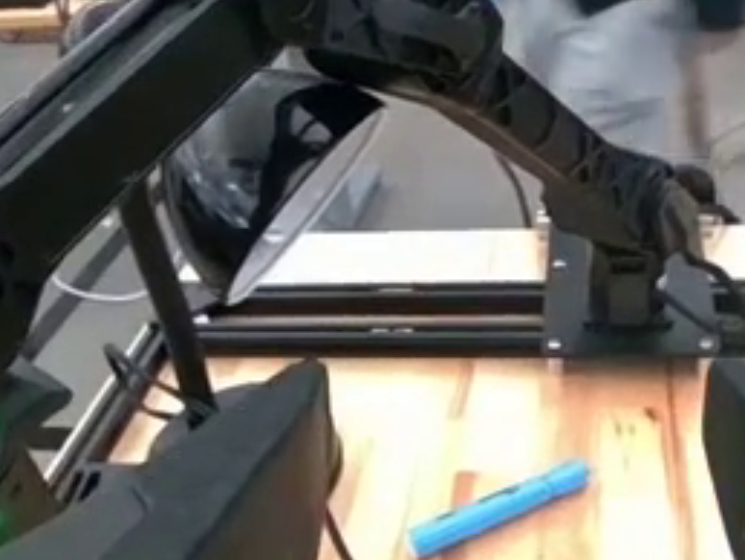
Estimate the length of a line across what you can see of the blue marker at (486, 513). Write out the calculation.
Actual span ≈ 11.9 cm
Opposite edges: (410, 546), (587, 470)
Span in pixels = √((587 - 410)² + (546 - 470)²) = 193 px
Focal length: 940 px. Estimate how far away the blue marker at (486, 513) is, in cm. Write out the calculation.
Depth = focal length · actual span / span in pixels = 940 · 11.9 / 193 = 58.0 cm
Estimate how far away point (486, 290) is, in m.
0.751
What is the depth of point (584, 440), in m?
0.621
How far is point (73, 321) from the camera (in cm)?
239.5
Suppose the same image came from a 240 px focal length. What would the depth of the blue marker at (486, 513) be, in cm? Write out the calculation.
Depth = focal length · actual span / span in pixels = 240 · 11.9 / 193 = 14.8 cm
